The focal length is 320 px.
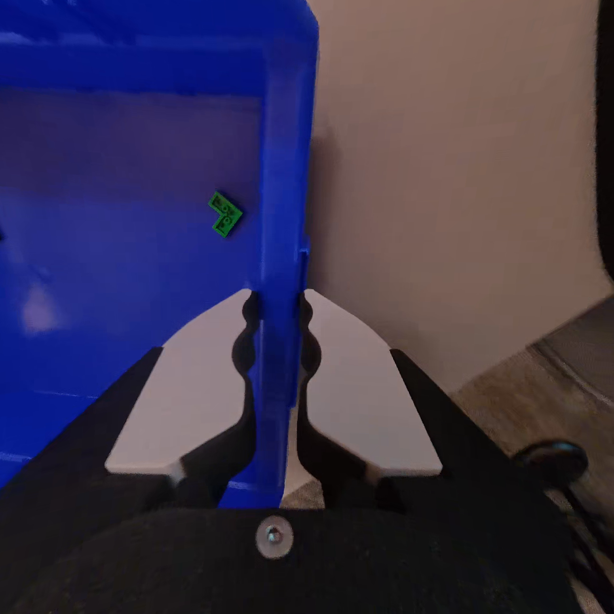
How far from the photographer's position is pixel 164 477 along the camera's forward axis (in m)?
0.06

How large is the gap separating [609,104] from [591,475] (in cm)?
159.4

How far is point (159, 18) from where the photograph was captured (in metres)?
0.09

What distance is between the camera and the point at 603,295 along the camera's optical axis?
0.18m

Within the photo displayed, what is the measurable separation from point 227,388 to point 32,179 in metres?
0.17

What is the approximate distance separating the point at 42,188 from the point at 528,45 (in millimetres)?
230

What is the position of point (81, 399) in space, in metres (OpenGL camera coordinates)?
(-0.162, -0.067, -0.210)

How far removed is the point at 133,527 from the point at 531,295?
0.20 meters

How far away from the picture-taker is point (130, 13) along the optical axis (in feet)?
0.28

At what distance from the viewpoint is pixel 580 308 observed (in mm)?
187

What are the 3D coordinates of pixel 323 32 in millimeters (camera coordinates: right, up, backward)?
(5, 111, -136)

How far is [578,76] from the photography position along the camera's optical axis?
5.65 inches

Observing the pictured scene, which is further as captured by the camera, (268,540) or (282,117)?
(282,117)

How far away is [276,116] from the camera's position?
0.341ft

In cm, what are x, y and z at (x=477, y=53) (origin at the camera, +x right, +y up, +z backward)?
(6.7, 10.2, -14.0)

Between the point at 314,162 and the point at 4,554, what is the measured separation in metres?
0.16

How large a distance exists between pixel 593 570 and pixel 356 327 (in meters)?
1.91

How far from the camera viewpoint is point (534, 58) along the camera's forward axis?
141 millimetres

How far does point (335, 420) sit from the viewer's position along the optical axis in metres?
0.07
